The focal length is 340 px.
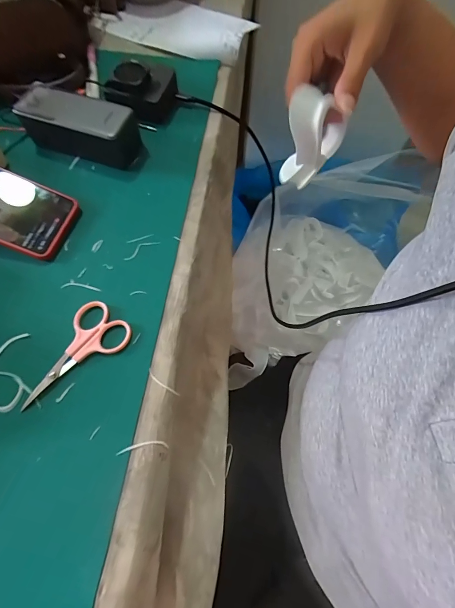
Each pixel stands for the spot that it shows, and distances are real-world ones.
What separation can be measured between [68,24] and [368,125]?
428mm

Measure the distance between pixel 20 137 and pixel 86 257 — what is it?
195mm

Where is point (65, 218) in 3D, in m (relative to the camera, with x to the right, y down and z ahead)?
(-0.177, -0.094, 0.369)

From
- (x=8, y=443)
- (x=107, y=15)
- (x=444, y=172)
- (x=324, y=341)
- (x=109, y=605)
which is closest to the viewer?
(x=444, y=172)

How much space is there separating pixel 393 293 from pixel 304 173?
0.170 m

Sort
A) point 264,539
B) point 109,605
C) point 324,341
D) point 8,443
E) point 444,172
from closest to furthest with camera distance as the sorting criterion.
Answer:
1. point 444,172
2. point 109,605
3. point 8,443
4. point 264,539
5. point 324,341

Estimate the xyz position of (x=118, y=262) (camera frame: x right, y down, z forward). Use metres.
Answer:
(-0.116, -0.045, 0.360)

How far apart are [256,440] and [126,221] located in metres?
0.371

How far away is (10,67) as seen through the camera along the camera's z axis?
0.424m

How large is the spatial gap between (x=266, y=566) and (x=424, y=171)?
23.95 inches

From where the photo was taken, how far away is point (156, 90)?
414 mm

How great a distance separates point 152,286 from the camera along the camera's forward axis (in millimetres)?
352

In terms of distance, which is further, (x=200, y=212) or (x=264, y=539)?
(x=264, y=539)

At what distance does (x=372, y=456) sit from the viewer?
0.235 m

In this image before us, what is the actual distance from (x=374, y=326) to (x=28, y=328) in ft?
1.037

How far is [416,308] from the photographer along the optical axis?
0.228 m

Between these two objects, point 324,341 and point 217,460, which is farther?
point 324,341

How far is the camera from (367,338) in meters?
0.258

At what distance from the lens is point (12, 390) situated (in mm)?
312

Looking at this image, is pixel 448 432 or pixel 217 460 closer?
pixel 448 432

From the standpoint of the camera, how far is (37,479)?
0.289m

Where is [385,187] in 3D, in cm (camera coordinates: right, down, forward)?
(27.8, -20.5, 57.3)

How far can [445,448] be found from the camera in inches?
7.92
